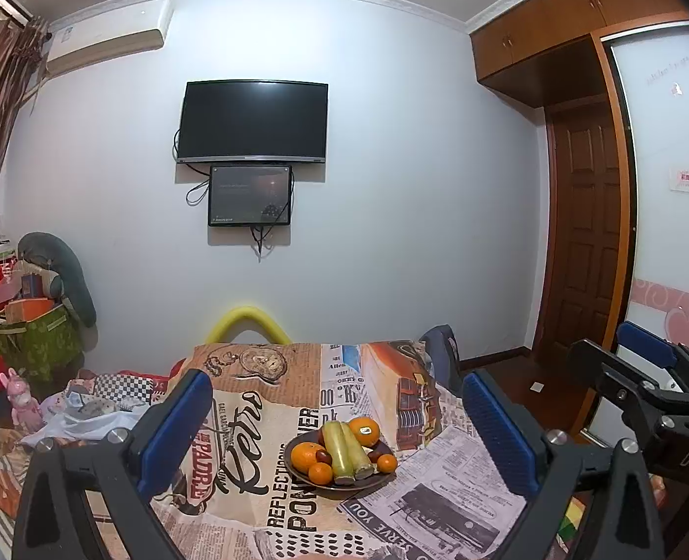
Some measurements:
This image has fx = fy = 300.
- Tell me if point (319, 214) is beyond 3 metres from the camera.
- nope
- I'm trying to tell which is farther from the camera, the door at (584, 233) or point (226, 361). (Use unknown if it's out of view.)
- the door at (584, 233)
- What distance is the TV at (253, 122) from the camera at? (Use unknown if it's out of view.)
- about 1.27 metres
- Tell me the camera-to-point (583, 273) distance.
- about 1.62 metres
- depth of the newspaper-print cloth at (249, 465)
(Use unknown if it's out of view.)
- about 0.43 metres
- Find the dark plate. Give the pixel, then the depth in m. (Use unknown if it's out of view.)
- (346, 487), 0.39 metres
